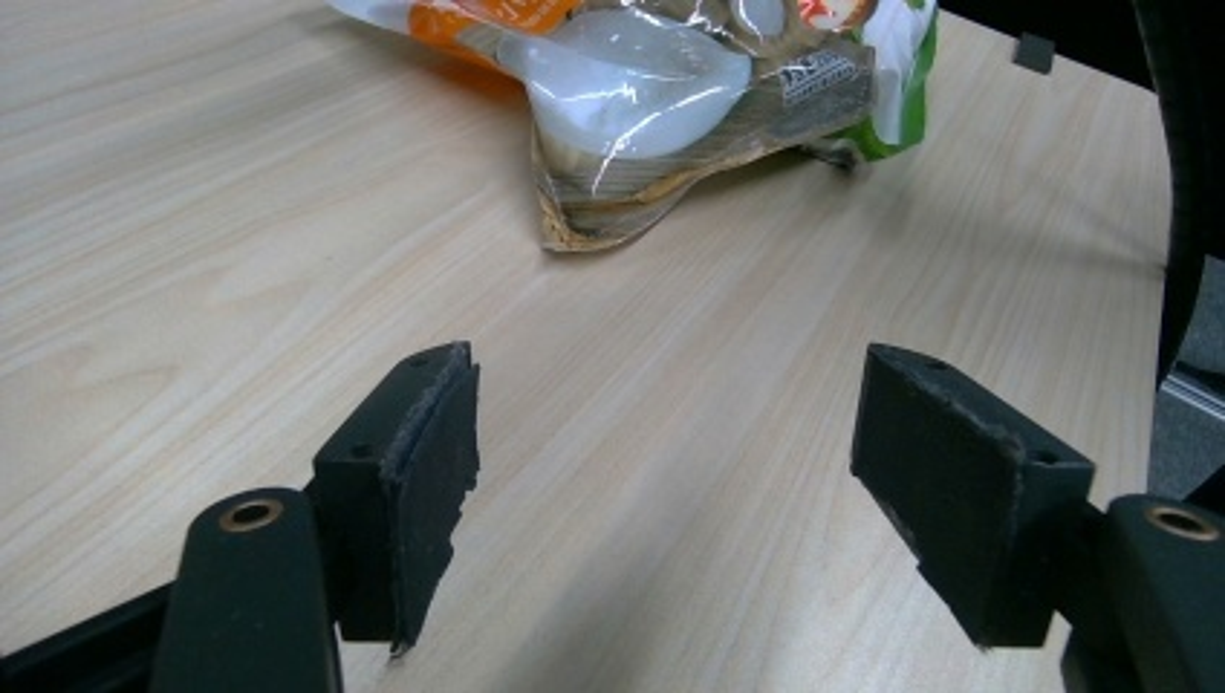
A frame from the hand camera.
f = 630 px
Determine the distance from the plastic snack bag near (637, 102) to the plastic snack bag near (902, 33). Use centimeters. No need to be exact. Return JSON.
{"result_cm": 12}
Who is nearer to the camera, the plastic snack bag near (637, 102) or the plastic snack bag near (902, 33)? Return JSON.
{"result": "plastic snack bag near (637, 102)"}
